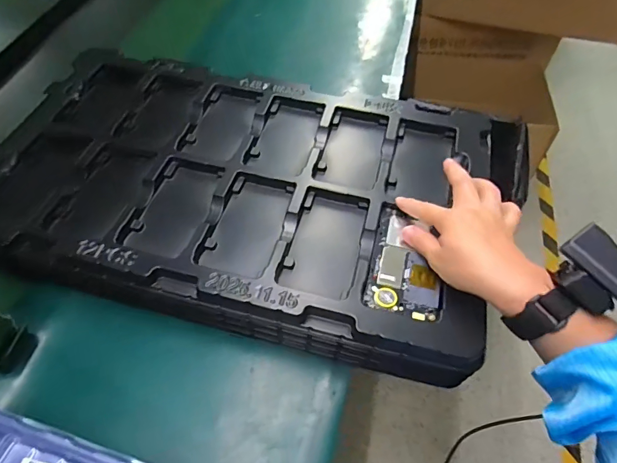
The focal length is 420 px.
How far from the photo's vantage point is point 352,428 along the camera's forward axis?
3.510 ft

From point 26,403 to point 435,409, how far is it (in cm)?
97.9

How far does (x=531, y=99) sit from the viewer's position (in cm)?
126.3

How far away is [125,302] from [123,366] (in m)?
0.067

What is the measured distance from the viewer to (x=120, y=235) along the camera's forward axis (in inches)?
16.41

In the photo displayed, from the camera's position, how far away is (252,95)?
0.564 metres

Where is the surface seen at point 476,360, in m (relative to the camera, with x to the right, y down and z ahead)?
(0.146, 0.113, 0.364)

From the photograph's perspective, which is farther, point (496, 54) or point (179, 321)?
point (496, 54)

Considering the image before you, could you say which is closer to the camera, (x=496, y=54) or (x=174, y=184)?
(x=174, y=184)

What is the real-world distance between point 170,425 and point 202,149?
31.3 centimetres

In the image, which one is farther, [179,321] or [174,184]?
[174,184]

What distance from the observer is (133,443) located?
0.398 m

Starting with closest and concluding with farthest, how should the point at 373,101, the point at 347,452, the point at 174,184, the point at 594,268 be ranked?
the point at 594,268, the point at 174,184, the point at 373,101, the point at 347,452

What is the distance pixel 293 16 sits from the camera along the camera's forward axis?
771 mm

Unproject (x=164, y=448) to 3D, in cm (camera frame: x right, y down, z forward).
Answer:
(-14.3, 21.5, 39.8)

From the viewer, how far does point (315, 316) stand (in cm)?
38.0

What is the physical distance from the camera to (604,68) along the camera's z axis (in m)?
1.871

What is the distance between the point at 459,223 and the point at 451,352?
0.113 meters

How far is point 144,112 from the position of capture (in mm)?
534

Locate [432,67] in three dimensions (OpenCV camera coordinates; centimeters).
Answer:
(38.6, -51.2, 135.1)

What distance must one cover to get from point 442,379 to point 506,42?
119.3cm

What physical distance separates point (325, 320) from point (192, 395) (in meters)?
0.165

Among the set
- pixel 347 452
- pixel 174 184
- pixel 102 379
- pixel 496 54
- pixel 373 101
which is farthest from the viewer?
pixel 496 54
